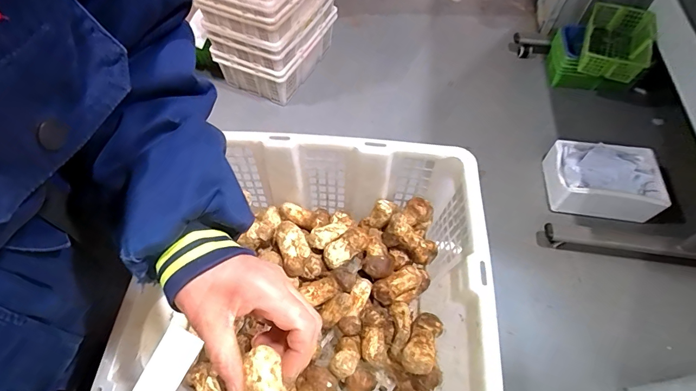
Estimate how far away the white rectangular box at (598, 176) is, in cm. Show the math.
Edge pixels: (543, 175), (666, 187)
Physical span ≈ 41.5 cm
Span in the image = √((666 − 543)² + (187 − 175)²) = 124 px
Focal length ≈ 380 px
Distance from the camera = focal length × physical span / span in the image = 380 × 41.5 / 124 = 127.2 cm
